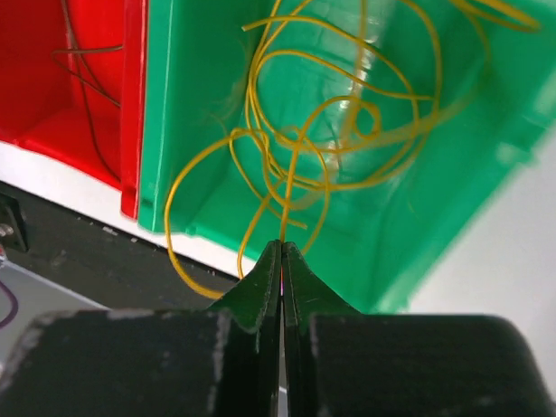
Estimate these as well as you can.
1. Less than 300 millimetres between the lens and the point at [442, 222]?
Yes
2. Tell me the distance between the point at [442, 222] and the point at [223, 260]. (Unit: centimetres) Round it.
19 centimetres
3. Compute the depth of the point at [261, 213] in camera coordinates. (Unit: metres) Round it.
0.25 metres
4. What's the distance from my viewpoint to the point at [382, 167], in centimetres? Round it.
22 centimetres
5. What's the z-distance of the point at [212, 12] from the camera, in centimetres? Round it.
15 centimetres
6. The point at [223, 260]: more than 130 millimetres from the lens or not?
Yes
